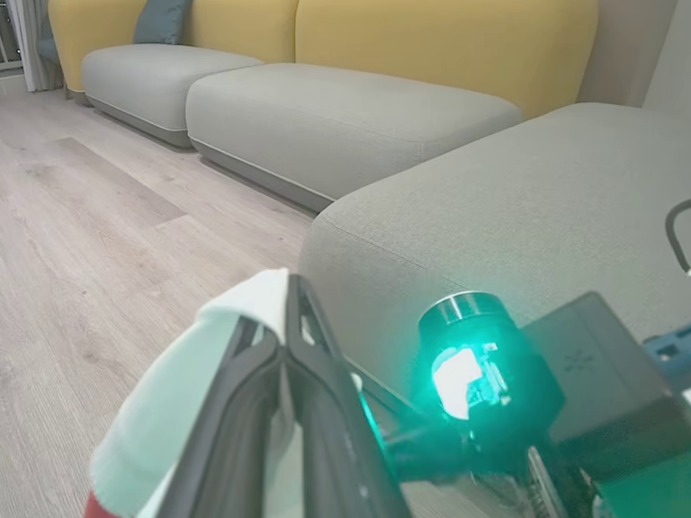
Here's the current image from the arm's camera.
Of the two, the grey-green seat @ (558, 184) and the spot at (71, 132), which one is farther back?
spot at (71, 132)
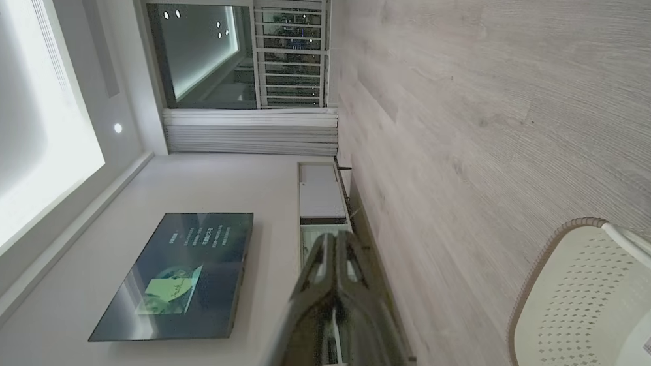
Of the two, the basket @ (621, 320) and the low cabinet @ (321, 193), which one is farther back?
low cabinet
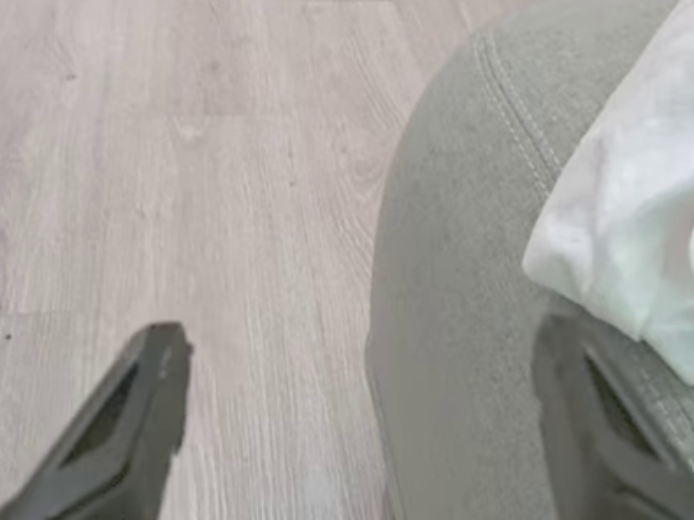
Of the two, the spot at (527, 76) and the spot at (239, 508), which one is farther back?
spot at (239, 508)
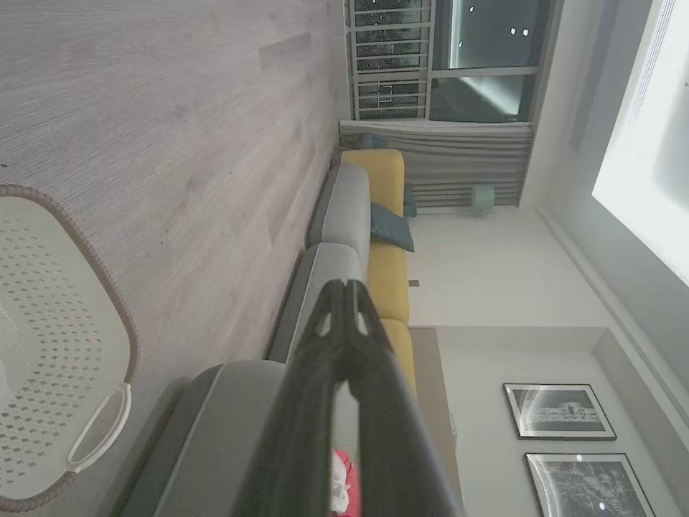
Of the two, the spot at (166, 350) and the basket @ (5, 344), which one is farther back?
spot at (166, 350)
